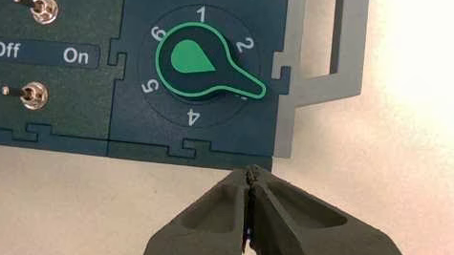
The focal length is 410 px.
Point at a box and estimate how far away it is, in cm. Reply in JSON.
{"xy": [40, 139], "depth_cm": 25.2}
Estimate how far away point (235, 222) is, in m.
0.093
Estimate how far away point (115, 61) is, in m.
0.250
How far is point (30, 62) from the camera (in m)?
0.255
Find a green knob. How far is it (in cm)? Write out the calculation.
Position in the image: (190, 62)
Opposite edges: (210, 95), (211, 26)
Size in the image = √((211 - 210)² + (95 - 26)²) = 69 px
Real size ≈ 3.9 cm
Depth = focal length · real size / size in the image = 410 · 3.9 / 69 = 23.2 cm
